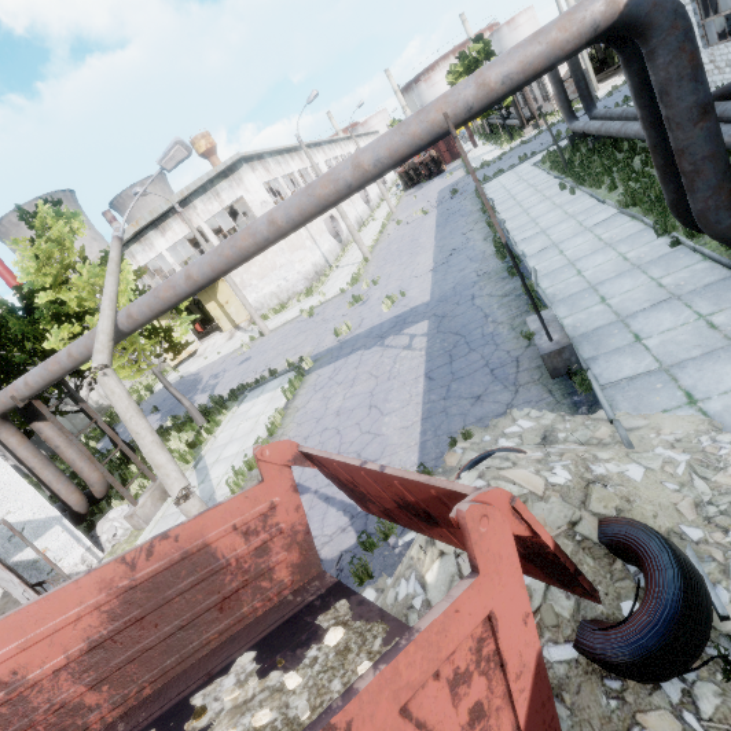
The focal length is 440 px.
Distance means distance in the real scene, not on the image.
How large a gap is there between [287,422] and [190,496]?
457 centimetres

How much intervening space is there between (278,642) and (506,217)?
64.0 feet

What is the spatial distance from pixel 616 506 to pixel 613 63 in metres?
58.0

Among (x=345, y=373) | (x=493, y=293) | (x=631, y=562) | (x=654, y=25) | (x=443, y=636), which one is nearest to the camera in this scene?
(x=443, y=636)

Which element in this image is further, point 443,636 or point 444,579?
point 444,579

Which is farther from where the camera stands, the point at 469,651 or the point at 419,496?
the point at 419,496

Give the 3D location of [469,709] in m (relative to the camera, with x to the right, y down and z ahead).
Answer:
(0.58, 1.96, 2.61)

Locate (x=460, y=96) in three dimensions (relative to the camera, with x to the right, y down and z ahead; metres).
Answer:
(1.44, -4.09, 6.57)

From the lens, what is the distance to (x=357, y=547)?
762cm

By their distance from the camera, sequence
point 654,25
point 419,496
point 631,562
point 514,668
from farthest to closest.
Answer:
point 654,25
point 631,562
point 419,496
point 514,668

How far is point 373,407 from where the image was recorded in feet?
37.9

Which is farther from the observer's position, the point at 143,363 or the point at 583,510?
the point at 143,363

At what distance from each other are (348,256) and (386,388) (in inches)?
1030

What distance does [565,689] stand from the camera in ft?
13.7

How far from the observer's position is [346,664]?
13.1 ft

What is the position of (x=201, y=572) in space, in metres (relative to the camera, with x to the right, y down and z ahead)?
(-1.72, 2.14, 4.60)

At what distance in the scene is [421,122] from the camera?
22.4ft

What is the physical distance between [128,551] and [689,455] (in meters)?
6.51

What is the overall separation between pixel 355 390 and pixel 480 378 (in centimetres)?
423

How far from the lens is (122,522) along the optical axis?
13.6m

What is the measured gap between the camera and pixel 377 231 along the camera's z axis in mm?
39381

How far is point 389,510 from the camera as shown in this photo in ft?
16.6

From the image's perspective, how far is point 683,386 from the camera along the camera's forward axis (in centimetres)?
678
